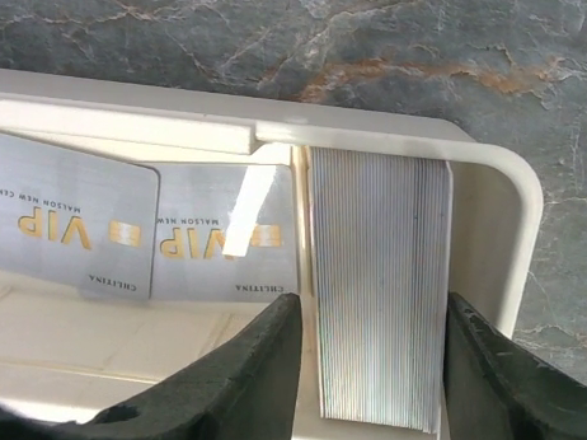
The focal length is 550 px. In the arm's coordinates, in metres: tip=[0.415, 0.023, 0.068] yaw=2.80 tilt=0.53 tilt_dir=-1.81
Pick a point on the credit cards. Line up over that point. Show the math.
Credit cards: at (381, 288)
Where the gripper would land: (368, 307)
Error right in the picture ≈ 0.004 m
Error up in the picture ≈ 0.010 m
Picture right, in the arm's axes = (cos(yaw), sin(yaw)) = (cos(2.80), sin(2.80)) = (-0.942, 0.335)
Picture up, in the arm's axes = (-sin(yaw), cos(yaw)) = (-0.335, -0.942)
Move = error right × picture right + error up × picture up = 0.004 × (-0.942, 0.335) + 0.010 × (-0.335, -0.942) = (-0.007, -0.008) m
Goal = tip + move = (0.415, 0.023) + (-0.007, -0.008) = (0.408, 0.015) m
Length of the move = √((-0.007)² + (-0.008)²) = 0.011 m
Lined up before the move (within 0.02 m)? 0.011 < 0.02, so yes
